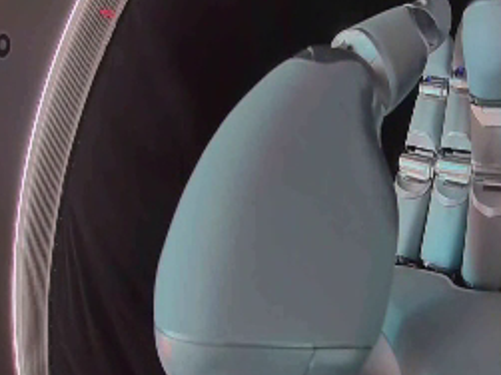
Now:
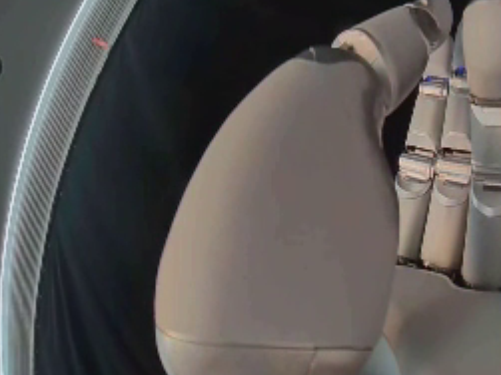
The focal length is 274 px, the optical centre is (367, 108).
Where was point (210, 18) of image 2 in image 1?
out of view
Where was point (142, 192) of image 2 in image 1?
[155, 151]
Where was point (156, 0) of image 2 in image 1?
out of view
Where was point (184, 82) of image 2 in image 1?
[194, 42]
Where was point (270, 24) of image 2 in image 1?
out of view
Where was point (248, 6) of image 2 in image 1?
out of view
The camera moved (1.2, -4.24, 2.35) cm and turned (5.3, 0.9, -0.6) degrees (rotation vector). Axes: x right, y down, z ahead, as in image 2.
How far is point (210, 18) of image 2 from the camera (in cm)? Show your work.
In image 1: out of view, so can't triangulate
Depth by eye ≈ 84.8 cm
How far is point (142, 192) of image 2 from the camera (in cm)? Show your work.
In image 1: (155, 151)
Lens distortion: too large to triangulate
Depth by eye ≈ 67.1 cm
